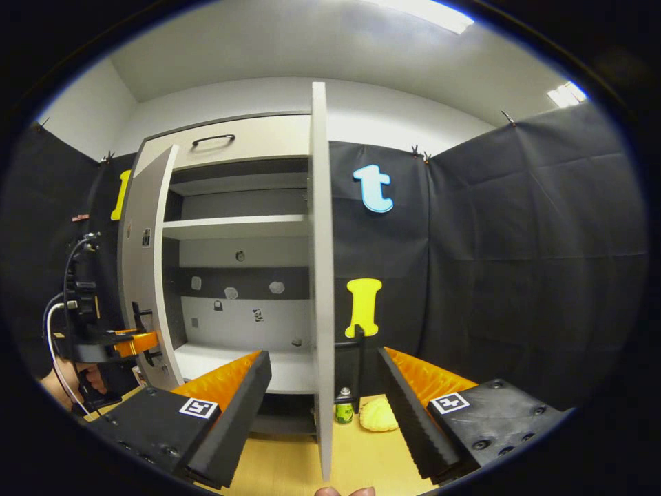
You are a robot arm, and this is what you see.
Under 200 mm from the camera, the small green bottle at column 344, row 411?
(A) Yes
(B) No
B
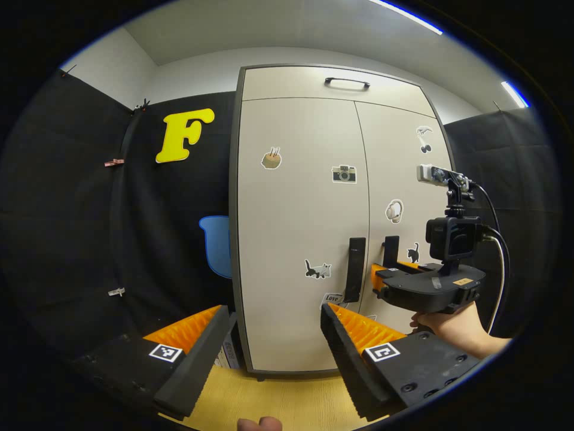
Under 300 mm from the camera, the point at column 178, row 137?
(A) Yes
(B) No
B
